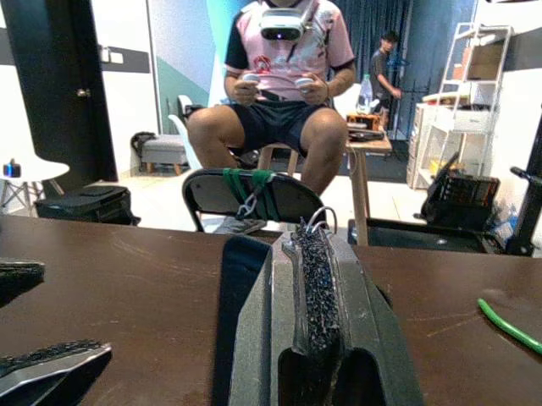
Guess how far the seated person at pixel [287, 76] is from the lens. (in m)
1.155
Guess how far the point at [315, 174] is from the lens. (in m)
1.023
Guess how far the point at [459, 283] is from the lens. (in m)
0.415
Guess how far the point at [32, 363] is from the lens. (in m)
0.122
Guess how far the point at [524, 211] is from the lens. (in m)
1.194
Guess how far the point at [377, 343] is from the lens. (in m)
0.065
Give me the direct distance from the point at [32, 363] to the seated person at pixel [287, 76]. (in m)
1.143
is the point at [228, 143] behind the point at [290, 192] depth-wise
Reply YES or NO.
YES
